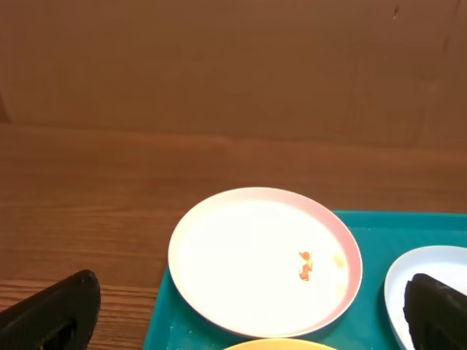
Which side of the tray near (389, 232) do I nudge, left or right, so it ends up closer to the middle of the image? Return JSON.
Answer: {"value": "right"}
The tray near (389, 232) would linger in the frame longest under a pan in which direction, left or right? Return JSON.
Answer: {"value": "right"}
